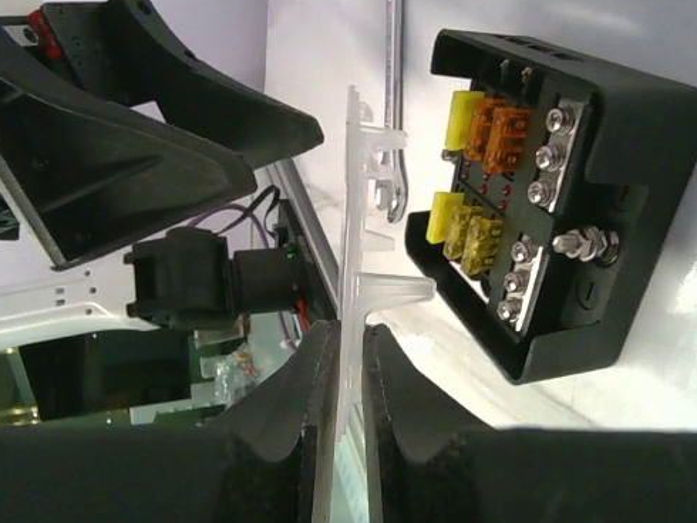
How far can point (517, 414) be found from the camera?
220mm

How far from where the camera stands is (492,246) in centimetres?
17.8

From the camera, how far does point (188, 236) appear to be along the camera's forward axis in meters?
0.497

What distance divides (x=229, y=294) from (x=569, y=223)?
40.3 centimetres

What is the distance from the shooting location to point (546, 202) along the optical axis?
15.2cm

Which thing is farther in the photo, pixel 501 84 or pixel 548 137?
pixel 501 84

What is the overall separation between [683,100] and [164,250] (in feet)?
1.407

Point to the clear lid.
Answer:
(357,205)

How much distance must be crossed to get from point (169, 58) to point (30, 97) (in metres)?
0.083

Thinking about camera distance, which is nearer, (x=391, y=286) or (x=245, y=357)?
(x=391, y=286)

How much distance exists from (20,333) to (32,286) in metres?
0.041

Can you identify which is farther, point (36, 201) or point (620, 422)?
point (36, 201)

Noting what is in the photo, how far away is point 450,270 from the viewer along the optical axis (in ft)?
0.671

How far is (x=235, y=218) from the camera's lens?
2.172ft

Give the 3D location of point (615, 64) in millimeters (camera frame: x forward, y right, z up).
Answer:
(156, 76, 56)

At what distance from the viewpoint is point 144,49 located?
0.862ft

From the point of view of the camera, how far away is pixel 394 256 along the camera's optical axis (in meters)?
0.320

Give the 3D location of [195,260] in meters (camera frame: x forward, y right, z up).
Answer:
(0.491, -0.133, 0.001)
